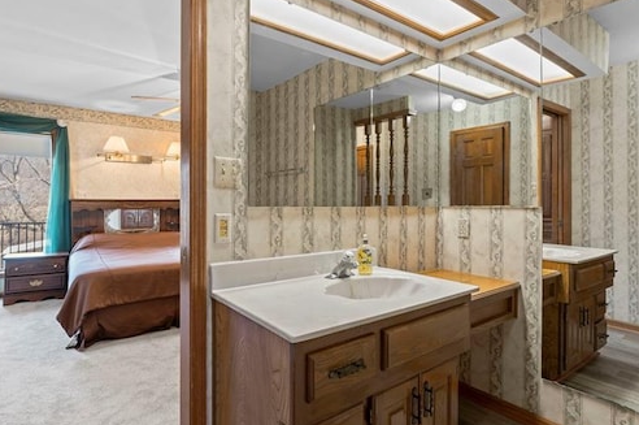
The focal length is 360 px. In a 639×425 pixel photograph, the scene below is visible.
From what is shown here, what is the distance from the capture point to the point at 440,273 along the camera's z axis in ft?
7.46

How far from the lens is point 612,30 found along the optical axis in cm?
176

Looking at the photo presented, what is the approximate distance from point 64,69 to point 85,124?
165 centimetres

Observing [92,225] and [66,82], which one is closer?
[66,82]

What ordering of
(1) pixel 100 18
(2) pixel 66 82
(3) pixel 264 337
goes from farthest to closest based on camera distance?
(2) pixel 66 82 → (1) pixel 100 18 → (3) pixel 264 337

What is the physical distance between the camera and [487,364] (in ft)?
7.24

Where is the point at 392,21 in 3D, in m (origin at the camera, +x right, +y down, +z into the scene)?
(0.38, -1.02, 1.93)

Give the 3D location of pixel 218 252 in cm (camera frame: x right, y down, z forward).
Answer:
(-41, 16, 141)

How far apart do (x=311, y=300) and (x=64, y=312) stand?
2.82 m

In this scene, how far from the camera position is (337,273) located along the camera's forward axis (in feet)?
5.44

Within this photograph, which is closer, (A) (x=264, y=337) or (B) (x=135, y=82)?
(A) (x=264, y=337)

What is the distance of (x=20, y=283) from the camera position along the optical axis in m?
4.11

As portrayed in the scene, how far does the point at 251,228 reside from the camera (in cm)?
152

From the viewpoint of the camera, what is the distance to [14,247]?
4.79 metres

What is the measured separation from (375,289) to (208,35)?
1300 mm

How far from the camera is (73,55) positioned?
3.14m

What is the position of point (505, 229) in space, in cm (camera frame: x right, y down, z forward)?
(104, 9, 210)

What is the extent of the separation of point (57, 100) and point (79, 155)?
756mm

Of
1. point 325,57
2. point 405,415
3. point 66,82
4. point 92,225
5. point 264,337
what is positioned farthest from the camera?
point 92,225

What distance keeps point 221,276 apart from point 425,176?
1470 millimetres

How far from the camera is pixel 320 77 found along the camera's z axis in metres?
1.84

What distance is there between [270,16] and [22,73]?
3.49 metres

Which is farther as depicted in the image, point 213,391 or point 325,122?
point 325,122
